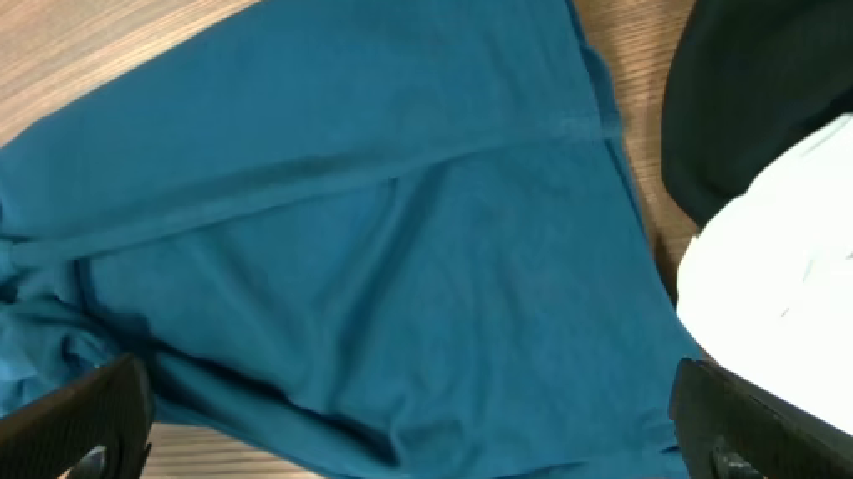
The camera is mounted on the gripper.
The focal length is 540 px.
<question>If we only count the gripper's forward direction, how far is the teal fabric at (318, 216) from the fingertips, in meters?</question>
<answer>0.246</answer>
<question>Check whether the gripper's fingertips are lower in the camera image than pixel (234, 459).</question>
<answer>no</answer>
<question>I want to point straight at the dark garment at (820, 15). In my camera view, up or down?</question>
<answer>up</answer>
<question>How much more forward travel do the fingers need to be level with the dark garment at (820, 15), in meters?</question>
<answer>0.156</answer>
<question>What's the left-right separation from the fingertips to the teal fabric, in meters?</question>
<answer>left: 0.071</answer>
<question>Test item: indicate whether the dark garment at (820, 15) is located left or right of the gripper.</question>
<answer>right</answer>
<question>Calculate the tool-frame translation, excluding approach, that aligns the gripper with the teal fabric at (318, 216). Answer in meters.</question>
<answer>left: 0.071 / down: 0.098</answer>
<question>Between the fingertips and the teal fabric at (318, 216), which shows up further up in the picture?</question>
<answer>the teal fabric at (318, 216)</answer>
